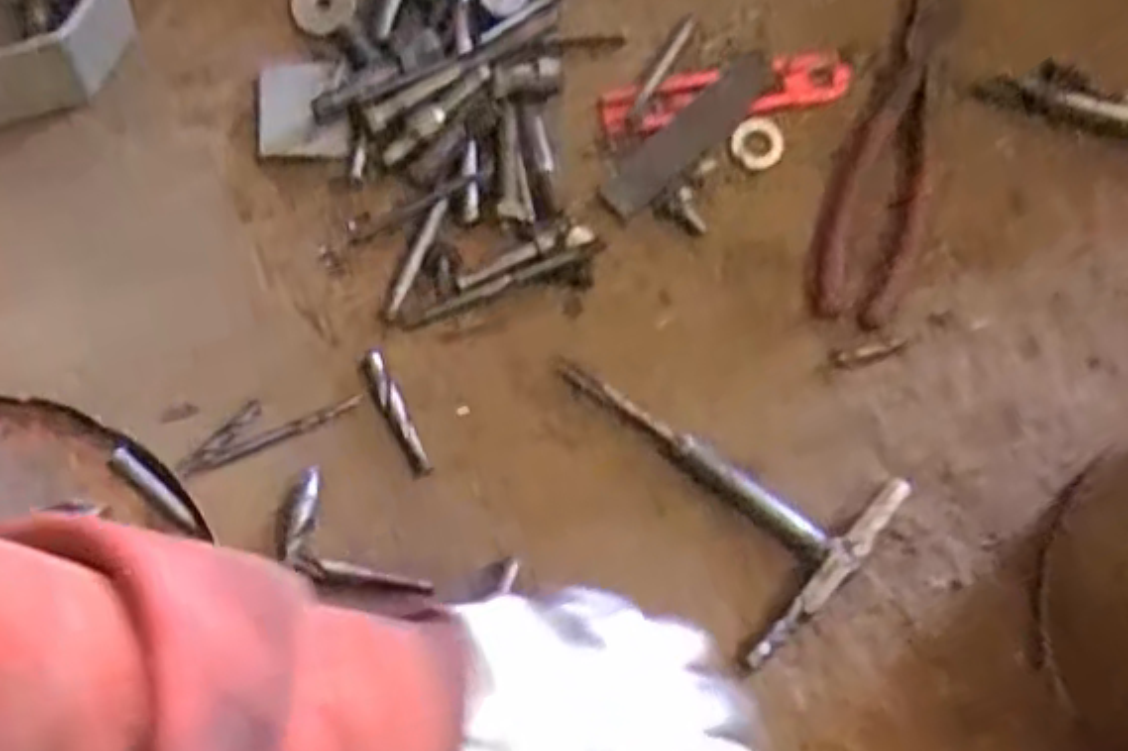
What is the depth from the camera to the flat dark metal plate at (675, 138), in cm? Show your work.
Opposite edges: (604, 203), (770, 63)
Real size across the line of sight ≈ 9.8 cm
Apparent size = √((770 - 604)² + (203 - 63)²) = 217 px
Focal length ≈ 1120 px
Depth = focal length × real size / apparent size = 1120 × 9.8 / 217 = 50.6 cm
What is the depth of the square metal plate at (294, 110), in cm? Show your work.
Opposite edges: (304, 60), (304, 159)
Real size across the line of sight ≈ 4.6 cm
Apparent size = 159 - 60 = 99 px
Depth = focal length × real size / apparent size = 1120 × 4.6 / 99 = 52.0 cm
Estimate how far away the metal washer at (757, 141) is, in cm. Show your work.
Opposite edges: (729, 145), (785, 145)
Real size across the line of sight ≈ 2.5 cm
Apparent size = 785 - 729 = 56 px
Depth = focal length × real size / apparent size = 1120 × 2.5 / 56 = 50.0 cm
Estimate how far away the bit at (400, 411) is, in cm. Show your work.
Opposite edges: (368, 350), (422, 476)
Real size across the line of sight ≈ 6.0 cm
Apparent size = √((422 - 368)² + (476 - 350)²) = 137 px
Depth = focal length × real size / apparent size = 1120 × 6.0 / 137 = 49.1 cm
